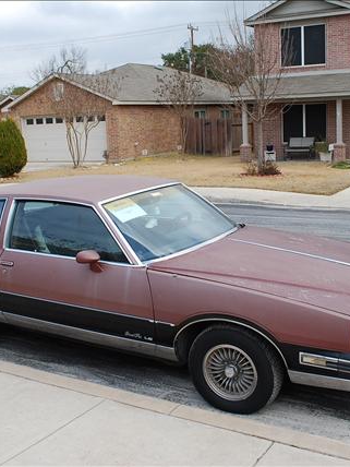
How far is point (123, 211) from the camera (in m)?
5.336
